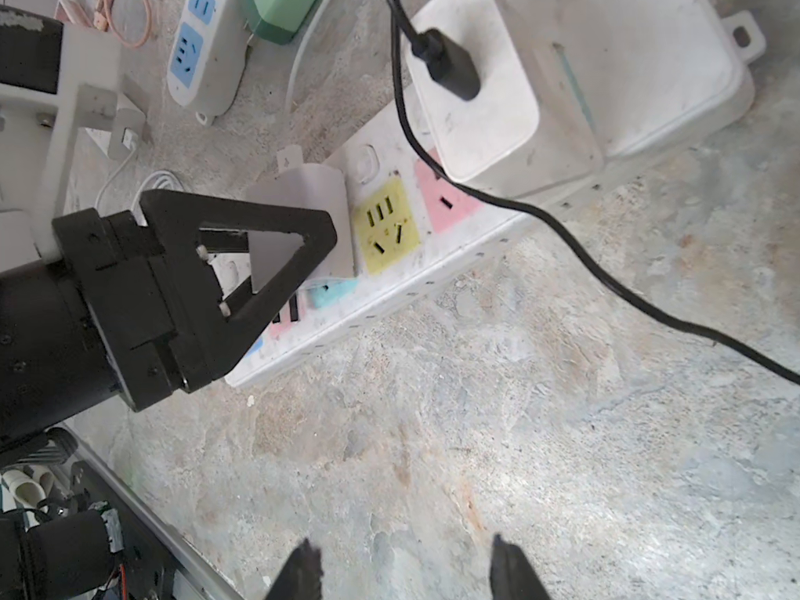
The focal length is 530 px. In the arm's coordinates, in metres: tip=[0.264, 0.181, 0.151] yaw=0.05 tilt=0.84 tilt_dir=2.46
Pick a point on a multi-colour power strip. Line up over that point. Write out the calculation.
Multi-colour power strip: at (653, 57)
Going straight down, the gripper lands at: (644, 428)
Offset right in the picture ~ 0.014 m
Offset up in the picture ~ 0.121 m
Picture right, in the arm's axes = (cos(yaw), sin(yaw)) = (cos(0.05), sin(0.05)) = (0.999, 0.050)
Picture up, in the arm's axes = (-sin(yaw), cos(yaw)) = (-0.050, 0.999)
Move = offset right * picture right + offset up * picture up = 0.014 * (0.999, 0.050) + 0.121 * (-0.050, 0.999) = (0.008, 0.122) m
New position = tip + move = (0.264, 0.181) + (0.008, 0.122) = (0.272, 0.303) m
Distance to move = sqrt(0.008**2 + 0.122**2) = 0.122 m
Lined up before the move (within 0.02 m)? 0.122 >= 0.02, so no
